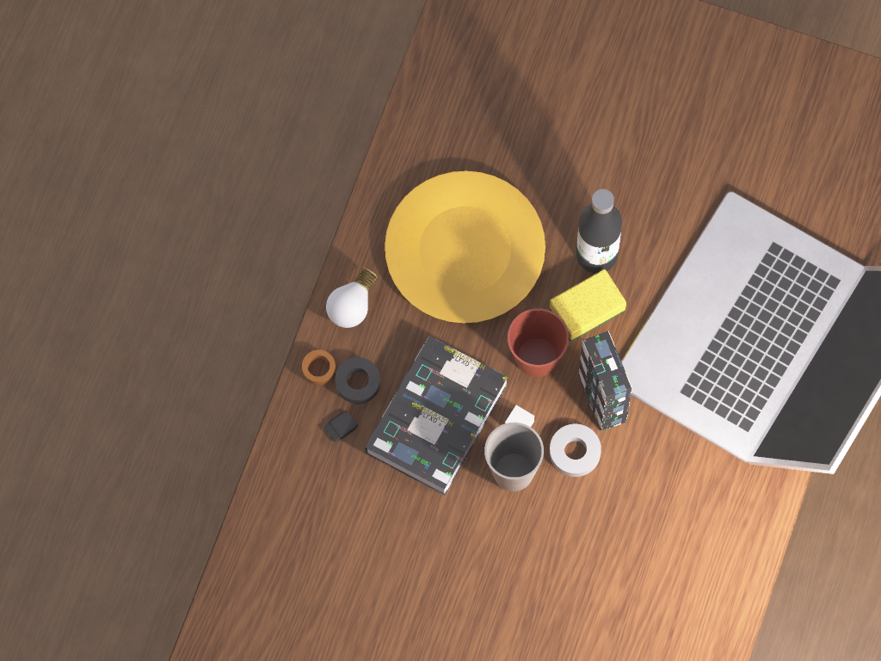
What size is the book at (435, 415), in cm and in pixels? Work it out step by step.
Actual size ≈ 19.2 cm
Edge pixels: (403, 473), (469, 356)
Size in pixels = sqrt((469 - 403)^2 + (473 - 356)^2) = 134 px
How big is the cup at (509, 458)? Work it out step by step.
Actual size ≈ 8.9 cm
Edge pixels: (497, 482), (527, 426)
Size in pixels = sqrt((527 - 497)^2 + (482 - 426)^2) = 64 px
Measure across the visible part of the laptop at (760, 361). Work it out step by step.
Actual size ≈ 33.7 cm
Edge pixels: (713, 442), (828, 246)
Size in pixels = sqrt((828 - 713)^2 + (442 - 246)^2) = 227 px
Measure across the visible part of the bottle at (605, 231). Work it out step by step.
Actual size ≈ 6.0 cm
Edge pixels: (578, 229), (620, 233)
Size in pixels = sqrt((620 - 578)^2 + (233 - 229)^2) = 42 px
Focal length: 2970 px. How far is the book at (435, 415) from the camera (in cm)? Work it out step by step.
Depth = focal length * actual size / size in pixels = 2970 * 19.2 / 134 = 425.6 cm
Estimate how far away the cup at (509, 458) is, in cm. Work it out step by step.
Depth = focal length * actual size / size in pixels = 2970 * 8.9 / 64 = 413.0 cm
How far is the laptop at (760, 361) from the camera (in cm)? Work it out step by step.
Depth = focal length * actual size / size in pixels = 2970 * 33.7 / 227 = 440.9 cm
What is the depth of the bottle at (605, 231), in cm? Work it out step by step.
Depth = focal length * actual size / size in pixels = 2970 * 6.0 / 42 = 424.3 cm
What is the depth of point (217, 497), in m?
4.82
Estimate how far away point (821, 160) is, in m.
4.31
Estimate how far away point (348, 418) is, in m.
4.19
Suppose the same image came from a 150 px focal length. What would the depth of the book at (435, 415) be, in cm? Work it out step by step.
Depth = focal length * actual size / size in pixels = 150 * 19.2 / 134 = 21.5 cm
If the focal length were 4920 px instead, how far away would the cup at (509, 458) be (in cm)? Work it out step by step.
Depth = focal length * actual size / size in pixels = 4920 * 8.9 / 64 = 684.2 cm
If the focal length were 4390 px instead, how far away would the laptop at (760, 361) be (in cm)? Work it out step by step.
Depth = focal length * actual size / size in pixels = 4390 * 33.7 / 227 = 651.7 cm
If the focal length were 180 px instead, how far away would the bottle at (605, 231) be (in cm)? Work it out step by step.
Depth = focal length * actual size / size in pixels = 180 * 6.0 / 42 = 25.7 cm
